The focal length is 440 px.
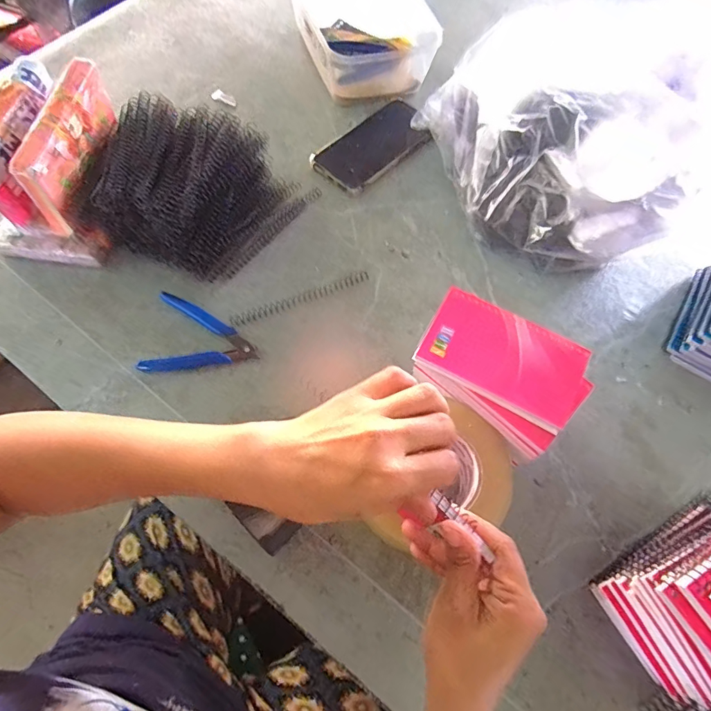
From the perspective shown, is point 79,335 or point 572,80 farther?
point 572,80

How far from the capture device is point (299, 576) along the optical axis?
36.3cm

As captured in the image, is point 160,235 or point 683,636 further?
point 160,235

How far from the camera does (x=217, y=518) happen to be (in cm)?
37.8

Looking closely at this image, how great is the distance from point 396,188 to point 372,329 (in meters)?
0.21

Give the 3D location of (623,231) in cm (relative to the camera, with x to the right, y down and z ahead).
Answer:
(27.6, -12.7, 47.3)

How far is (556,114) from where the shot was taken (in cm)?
46.9

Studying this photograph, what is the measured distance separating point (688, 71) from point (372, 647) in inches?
25.66

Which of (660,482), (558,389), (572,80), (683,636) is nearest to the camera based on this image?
(683,636)

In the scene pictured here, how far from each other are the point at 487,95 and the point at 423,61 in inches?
5.46

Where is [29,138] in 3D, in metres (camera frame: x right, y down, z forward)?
(-0.312, -0.207, 0.411)

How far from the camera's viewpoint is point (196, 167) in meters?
0.45

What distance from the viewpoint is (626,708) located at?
0.34 metres

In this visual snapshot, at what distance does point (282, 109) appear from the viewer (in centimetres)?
62.6

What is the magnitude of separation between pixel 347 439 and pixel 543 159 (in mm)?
435

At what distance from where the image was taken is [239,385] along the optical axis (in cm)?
44.0

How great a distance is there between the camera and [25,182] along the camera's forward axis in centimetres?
40.3

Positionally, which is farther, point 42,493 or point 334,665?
point 334,665

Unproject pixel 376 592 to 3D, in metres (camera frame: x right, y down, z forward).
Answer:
(0.018, 0.202, 0.360)

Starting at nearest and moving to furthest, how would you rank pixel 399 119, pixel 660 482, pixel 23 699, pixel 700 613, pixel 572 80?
pixel 23 699 < pixel 700 613 < pixel 660 482 < pixel 572 80 < pixel 399 119

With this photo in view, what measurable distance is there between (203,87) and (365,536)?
641mm

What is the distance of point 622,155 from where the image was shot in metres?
0.45

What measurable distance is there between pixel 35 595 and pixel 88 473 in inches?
50.29
